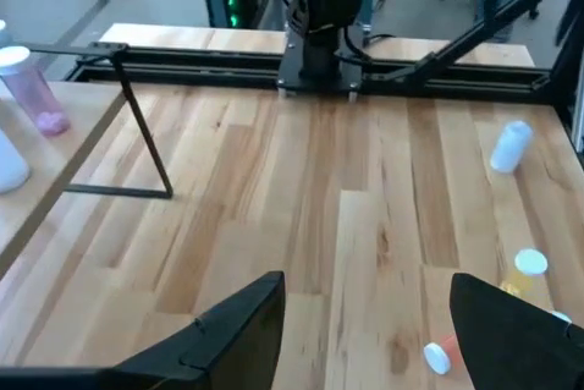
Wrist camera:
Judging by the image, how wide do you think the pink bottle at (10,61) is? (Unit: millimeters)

Roughly 25 millimeters.

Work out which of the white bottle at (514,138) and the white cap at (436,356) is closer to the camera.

The white cap.

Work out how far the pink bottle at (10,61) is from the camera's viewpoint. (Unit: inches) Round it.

Roughly 11 inches.

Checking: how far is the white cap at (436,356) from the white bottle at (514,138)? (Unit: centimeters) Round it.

Roughly 28 centimeters.

